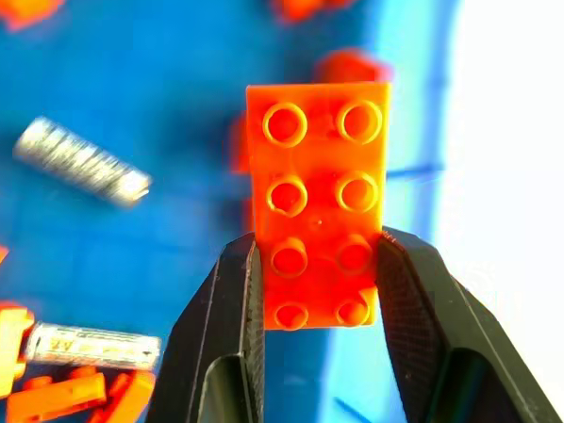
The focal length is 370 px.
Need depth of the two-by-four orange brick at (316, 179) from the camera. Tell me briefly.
About 8.8 centimetres.
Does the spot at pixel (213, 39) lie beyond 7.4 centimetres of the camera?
Yep.
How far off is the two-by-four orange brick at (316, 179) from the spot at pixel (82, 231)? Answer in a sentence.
It comes to 11.4 centimetres.
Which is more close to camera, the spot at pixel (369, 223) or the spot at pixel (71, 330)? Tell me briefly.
Going with the spot at pixel (369, 223).
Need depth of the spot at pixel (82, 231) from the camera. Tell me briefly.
Close to 15.3 centimetres.
